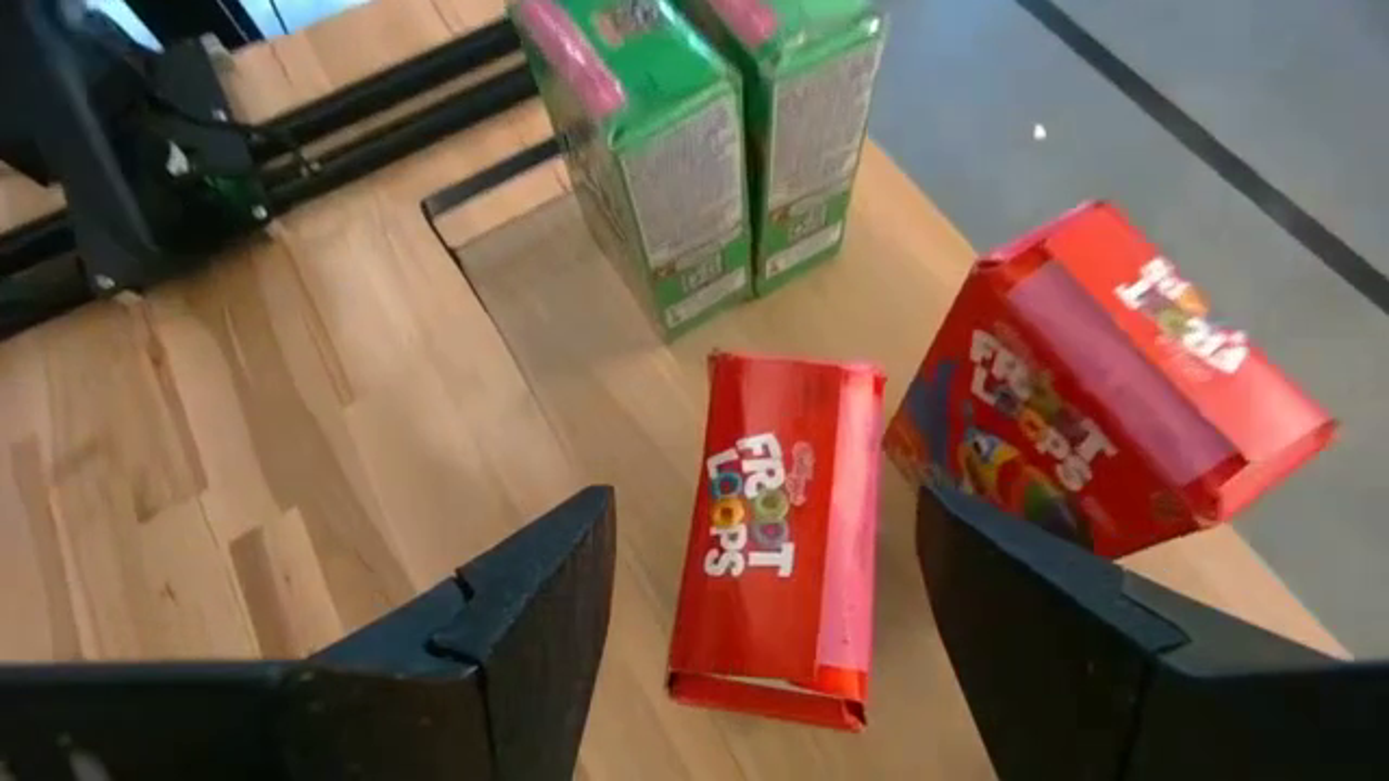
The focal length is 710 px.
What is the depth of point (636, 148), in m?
0.190
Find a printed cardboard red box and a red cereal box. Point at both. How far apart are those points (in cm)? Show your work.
Printed cardboard red box: pixel (1101, 408), depth ~ 15.3 cm
Red cereal box: pixel (773, 615), depth ~ 12.9 cm
Offset in the image plane ~ 8.2 cm
Depth offset = 15.3 - 12.9 = 2.4 cm
Distance = sqrt(offset in the image plane**2 + depth offset**2) = sqrt(8.2**2 + 2.4**2) = 8.5 cm
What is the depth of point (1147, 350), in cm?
14.9
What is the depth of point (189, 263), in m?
0.496
